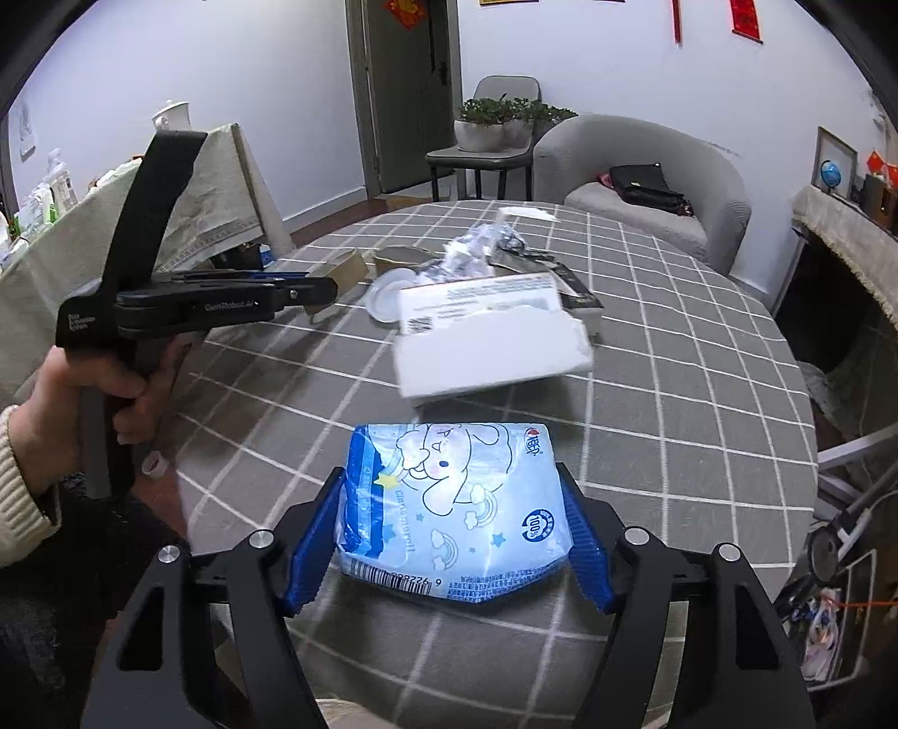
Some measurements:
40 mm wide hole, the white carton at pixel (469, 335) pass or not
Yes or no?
no
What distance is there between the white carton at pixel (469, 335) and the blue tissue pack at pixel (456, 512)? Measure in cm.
6.3 cm
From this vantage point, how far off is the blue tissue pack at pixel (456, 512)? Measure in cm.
10.0 cm
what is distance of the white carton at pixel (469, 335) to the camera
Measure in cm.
12.7 cm
